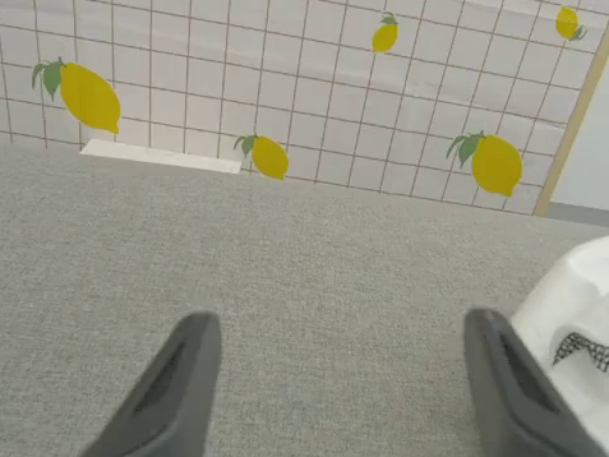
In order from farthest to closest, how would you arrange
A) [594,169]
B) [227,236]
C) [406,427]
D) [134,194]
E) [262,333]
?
[594,169] → [134,194] → [227,236] → [262,333] → [406,427]

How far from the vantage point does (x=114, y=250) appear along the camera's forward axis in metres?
0.31

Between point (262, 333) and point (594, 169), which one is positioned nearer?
point (262, 333)

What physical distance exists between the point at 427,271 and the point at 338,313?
70mm

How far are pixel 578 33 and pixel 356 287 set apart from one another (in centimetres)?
69.7

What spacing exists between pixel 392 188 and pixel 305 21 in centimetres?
27.4

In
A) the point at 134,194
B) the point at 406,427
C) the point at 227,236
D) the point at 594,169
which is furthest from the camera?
the point at 594,169

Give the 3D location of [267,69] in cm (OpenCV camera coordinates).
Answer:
(-5.1, -21.6, 87.7)

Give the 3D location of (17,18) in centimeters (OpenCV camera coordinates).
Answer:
(-37.7, -27.5, 84.9)

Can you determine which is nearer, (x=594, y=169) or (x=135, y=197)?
(x=135, y=197)

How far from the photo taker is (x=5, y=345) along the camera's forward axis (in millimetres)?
238

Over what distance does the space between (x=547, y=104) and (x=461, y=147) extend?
13.0cm

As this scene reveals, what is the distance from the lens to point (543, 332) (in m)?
0.22

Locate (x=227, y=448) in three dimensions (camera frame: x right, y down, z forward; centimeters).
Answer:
(-2.7, 7.6, 21.0)

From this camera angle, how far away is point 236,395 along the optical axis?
0.759ft

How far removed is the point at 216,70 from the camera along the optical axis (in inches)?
34.57

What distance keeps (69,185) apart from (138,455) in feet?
1.04

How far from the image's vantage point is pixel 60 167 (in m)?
0.39

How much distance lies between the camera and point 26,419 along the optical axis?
0.687 ft

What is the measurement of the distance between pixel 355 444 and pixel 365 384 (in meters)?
0.03

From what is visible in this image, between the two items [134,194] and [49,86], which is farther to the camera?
[49,86]

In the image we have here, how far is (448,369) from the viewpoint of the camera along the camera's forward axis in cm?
26.1

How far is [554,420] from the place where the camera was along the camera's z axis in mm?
79
